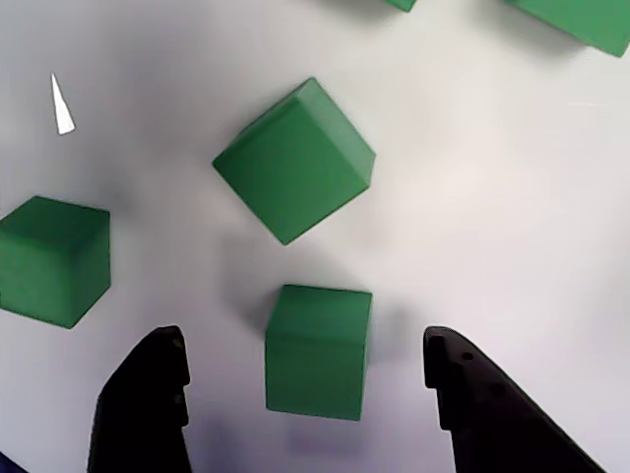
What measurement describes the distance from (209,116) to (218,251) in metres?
0.03

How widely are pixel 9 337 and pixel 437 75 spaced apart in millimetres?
145

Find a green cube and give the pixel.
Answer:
(317,349)

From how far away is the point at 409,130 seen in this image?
0.11m

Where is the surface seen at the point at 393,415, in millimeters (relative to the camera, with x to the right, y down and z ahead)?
(10, 48, 135)

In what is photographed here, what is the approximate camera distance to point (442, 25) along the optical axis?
0.10 m

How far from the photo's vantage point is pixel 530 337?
0.403ft

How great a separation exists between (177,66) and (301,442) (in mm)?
104

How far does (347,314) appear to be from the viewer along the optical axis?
0.363 feet

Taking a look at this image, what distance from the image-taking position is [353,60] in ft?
0.33

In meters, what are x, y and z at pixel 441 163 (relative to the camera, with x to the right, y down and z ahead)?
(0.018, -0.014, 0.108)

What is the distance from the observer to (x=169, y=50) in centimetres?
10.1

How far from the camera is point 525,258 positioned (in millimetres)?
115

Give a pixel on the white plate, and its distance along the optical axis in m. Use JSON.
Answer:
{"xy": [512, 196], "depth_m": 0.110}

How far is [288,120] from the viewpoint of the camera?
89 millimetres

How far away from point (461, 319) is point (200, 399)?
0.07 meters
